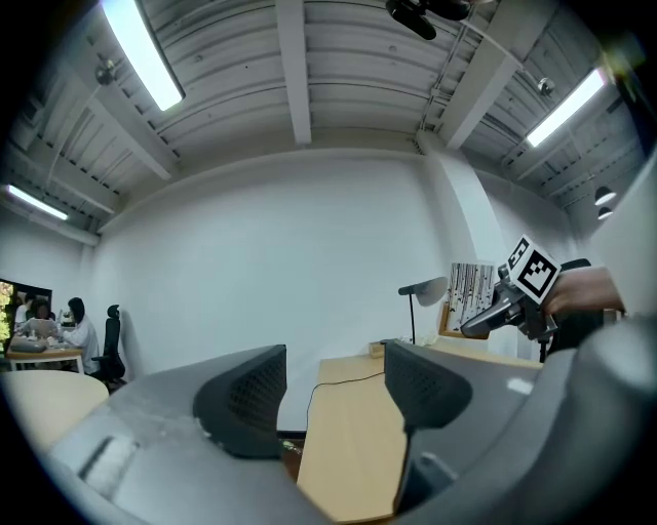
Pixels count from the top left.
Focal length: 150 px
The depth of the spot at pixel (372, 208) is 128 cm.
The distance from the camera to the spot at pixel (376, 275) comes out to 117 cm.
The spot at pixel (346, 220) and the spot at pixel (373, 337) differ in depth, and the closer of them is the spot at pixel (373, 337).
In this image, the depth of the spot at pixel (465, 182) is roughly 113 cm.
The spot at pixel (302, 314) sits 110 cm from the camera.
